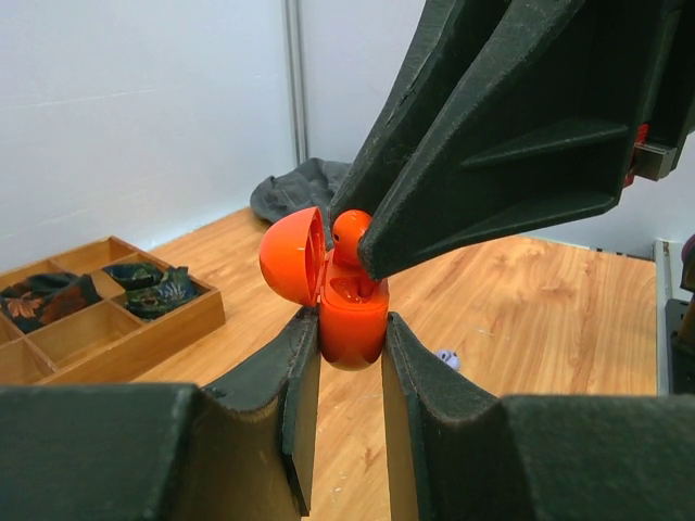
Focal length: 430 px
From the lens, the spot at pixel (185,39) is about 68.4 centimeters away.
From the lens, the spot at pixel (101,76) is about 59.2 centimeters away.
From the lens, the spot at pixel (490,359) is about 45.3 centimeters away.
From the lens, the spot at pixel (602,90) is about 11.2 centimeters away.
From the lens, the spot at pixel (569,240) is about 77.5 centimeters away.
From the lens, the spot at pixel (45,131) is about 55.1 centimeters away.
